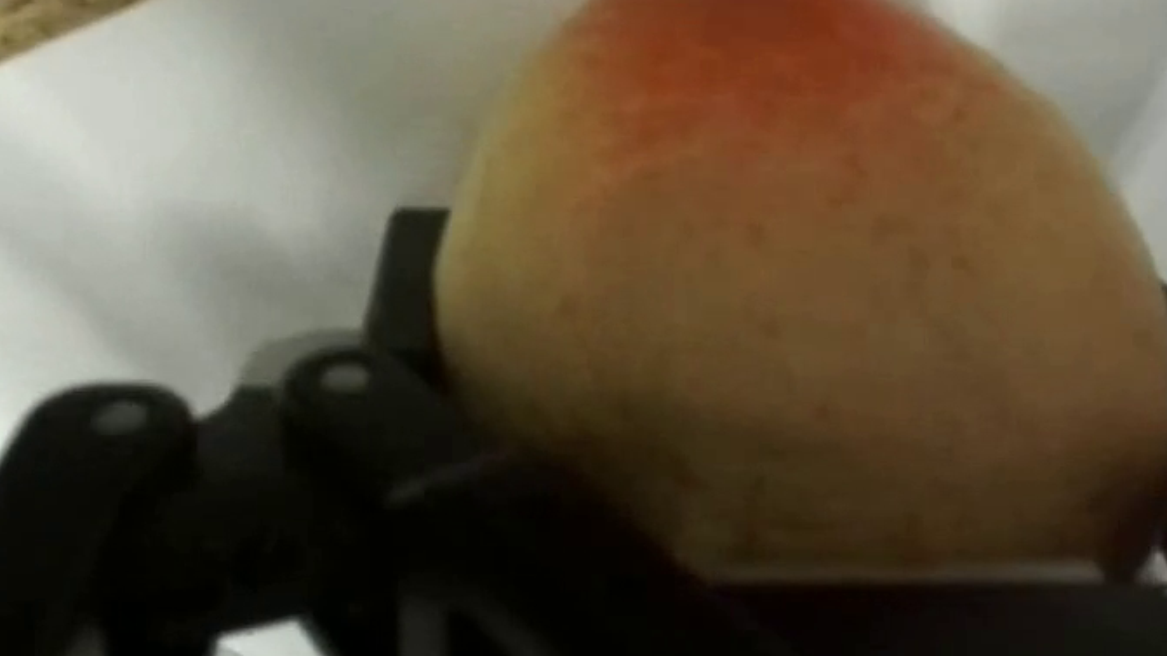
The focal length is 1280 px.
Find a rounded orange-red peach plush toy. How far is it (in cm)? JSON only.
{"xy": [795, 194], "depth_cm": 11.7}
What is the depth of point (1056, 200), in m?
0.12
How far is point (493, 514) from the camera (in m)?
0.09
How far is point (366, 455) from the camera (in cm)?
10.4
